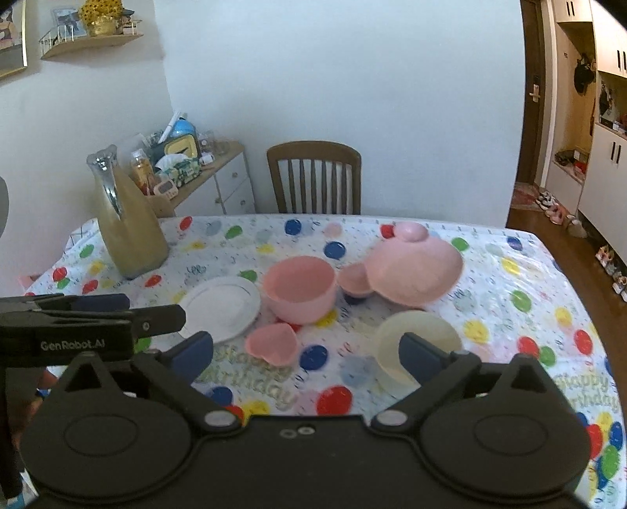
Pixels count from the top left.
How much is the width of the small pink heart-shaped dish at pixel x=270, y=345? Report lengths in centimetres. 7.3 centimetres
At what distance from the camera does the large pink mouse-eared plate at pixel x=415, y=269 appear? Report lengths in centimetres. 50.5 centimetres
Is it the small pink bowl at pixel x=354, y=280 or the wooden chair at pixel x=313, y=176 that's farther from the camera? The wooden chair
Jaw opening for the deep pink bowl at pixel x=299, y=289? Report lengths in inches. 4.3 inches
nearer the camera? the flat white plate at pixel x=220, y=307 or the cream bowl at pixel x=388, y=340 The cream bowl
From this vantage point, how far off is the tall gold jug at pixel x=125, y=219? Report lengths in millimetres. 511 millimetres
